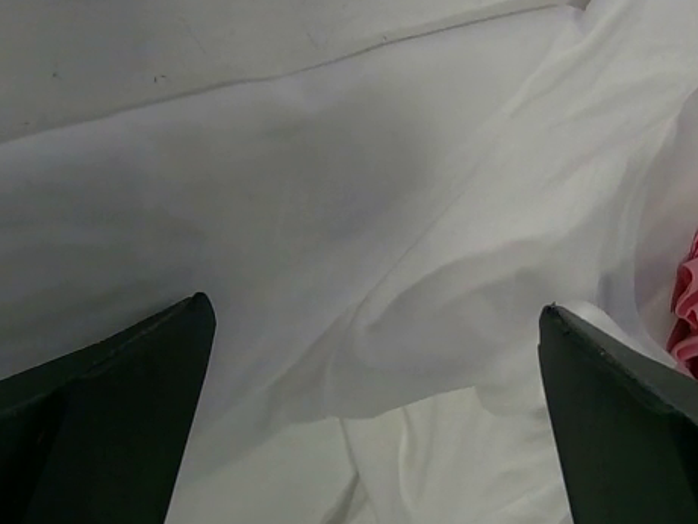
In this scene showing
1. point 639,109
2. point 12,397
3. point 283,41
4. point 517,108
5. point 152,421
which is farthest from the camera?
point 639,109

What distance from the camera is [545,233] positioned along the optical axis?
25.7 cm

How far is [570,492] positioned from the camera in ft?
0.397

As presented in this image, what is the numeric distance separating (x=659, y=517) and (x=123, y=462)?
0.284 feet

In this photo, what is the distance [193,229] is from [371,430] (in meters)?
0.108

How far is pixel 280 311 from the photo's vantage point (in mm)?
177

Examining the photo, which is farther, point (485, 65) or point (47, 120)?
point (485, 65)

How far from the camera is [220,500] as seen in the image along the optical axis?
187 millimetres

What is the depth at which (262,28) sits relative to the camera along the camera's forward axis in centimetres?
15.3

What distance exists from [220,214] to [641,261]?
0.285 meters

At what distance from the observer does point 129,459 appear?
0.110 meters

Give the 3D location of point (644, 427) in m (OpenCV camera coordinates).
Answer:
(0.043, 0.024, 0.083)

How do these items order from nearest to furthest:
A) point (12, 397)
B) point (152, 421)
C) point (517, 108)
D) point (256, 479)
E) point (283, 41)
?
point (12, 397) → point (152, 421) → point (283, 41) → point (256, 479) → point (517, 108)

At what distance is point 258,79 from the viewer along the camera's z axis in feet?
0.512

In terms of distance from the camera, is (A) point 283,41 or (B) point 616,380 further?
(A) point 283,41

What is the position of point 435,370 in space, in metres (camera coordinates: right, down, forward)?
(0.034, 0.042, 0.229)

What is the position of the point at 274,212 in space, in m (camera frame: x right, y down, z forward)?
(-0.020, -0.014, 0.167)

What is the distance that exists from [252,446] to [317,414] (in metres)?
0.024

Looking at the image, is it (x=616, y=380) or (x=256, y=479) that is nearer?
(x=616, y=380)

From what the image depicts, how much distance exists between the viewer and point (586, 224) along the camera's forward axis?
0.281 metres

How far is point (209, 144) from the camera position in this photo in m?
0.150

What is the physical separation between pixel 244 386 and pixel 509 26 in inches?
5.98

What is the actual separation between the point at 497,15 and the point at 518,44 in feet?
0.044
